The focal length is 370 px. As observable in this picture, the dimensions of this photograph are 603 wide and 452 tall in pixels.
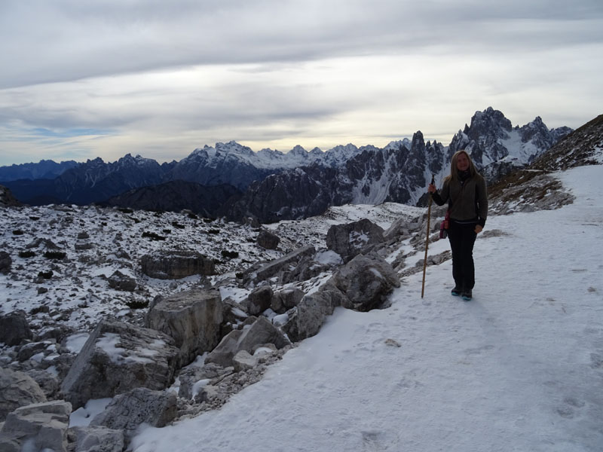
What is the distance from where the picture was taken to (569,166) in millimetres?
33031

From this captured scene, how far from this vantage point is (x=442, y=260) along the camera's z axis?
12242 mm

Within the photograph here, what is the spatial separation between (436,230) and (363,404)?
15982 mm

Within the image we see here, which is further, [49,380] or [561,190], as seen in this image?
[561,190]

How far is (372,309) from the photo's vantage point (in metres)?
8.77

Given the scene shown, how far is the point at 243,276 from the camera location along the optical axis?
26.0 meters

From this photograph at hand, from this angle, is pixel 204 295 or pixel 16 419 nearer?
pixel 16 419

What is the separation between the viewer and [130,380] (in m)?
8.24

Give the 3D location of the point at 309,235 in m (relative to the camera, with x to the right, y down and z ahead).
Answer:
(1.17, 1.40, 54.59)

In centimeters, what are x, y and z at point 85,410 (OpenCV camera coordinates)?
(-455, 390, 776)

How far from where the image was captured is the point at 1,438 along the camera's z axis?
4785 millimetres

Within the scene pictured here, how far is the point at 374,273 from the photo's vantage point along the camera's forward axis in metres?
9.70

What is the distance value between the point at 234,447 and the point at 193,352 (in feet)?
24.4

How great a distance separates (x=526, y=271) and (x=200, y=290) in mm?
10840

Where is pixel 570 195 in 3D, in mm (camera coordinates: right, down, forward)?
(14114, -1603, 19328)

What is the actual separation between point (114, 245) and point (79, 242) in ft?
8.23

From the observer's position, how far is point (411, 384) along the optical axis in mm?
5414

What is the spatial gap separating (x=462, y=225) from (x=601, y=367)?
360 centimetres

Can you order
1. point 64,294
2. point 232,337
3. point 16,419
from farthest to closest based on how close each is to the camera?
point 64,294 > point 232,337 > point 16,419

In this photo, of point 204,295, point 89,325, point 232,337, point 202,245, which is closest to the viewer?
point 232,337

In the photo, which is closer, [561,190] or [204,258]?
[561,190]

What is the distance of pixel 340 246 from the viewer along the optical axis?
1164 inches

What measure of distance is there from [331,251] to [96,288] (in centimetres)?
1553
